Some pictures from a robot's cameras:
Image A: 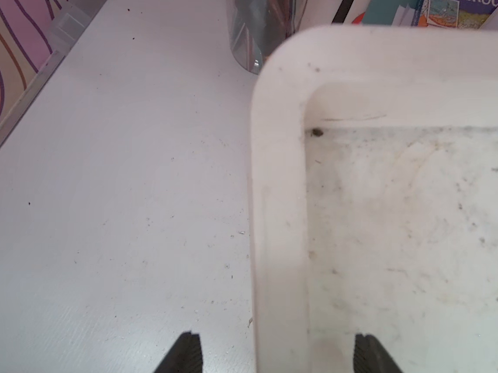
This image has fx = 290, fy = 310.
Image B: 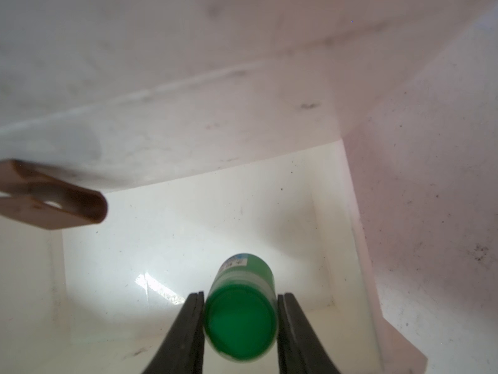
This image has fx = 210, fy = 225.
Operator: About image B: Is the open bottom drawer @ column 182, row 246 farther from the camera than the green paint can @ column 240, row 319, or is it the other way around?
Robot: the open bottom drawer
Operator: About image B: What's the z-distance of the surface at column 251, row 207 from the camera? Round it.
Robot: 0.18 metres
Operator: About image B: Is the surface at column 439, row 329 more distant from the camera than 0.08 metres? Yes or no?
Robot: yes
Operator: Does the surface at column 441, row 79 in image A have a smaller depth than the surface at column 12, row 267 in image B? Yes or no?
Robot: yes
